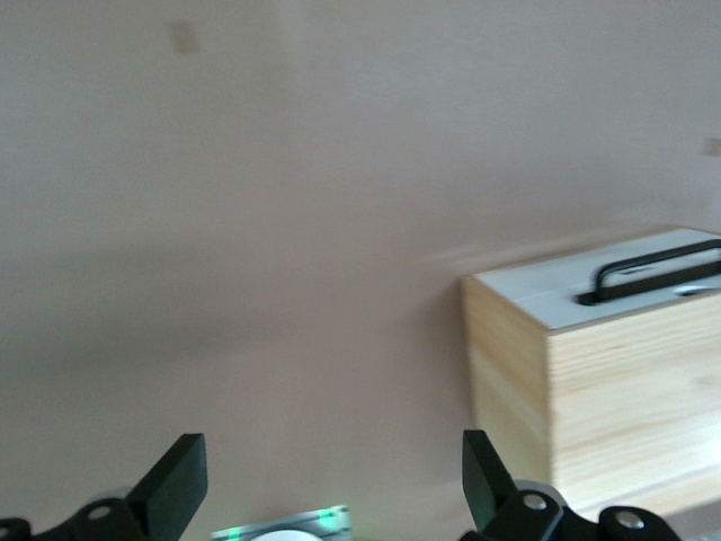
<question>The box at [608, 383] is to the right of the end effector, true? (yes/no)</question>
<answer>yes</answer>
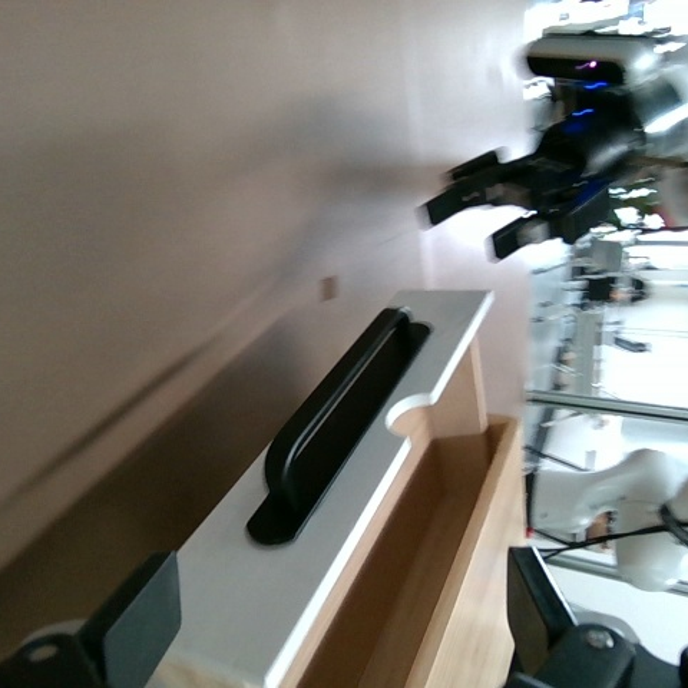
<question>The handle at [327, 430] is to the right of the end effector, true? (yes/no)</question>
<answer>no</answer>
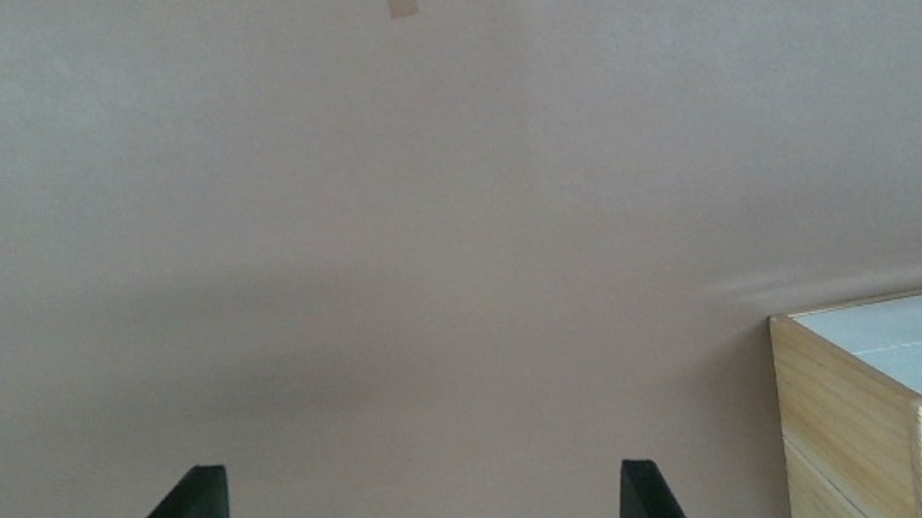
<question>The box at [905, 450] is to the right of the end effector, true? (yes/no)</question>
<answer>yes</answer>
